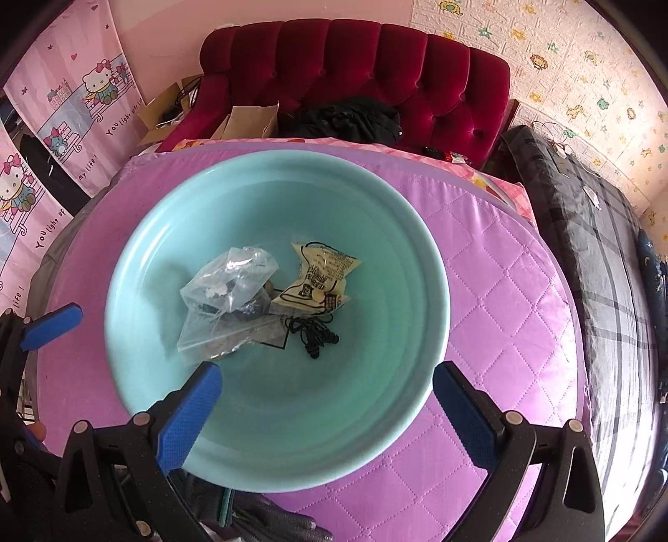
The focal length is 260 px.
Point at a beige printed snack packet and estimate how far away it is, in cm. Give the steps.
Position in the image: (318, 288)
Edges: (304, 315), (329, 247)
Span in the image = √((329 - 304)² + (315 - 247)²) = 72 px
Physical span ≈ 6.7 cm
Distance = focal length · physical span / span in the image = 260 · 6.7 / 72 = 24.2 cm
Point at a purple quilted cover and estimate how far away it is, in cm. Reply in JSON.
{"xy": [516, 343], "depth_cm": 22.8}
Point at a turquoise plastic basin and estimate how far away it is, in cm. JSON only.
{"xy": [293, 420], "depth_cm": 19.7}
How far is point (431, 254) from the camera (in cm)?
17.2
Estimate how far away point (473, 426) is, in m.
0.070
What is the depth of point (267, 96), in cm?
77.7
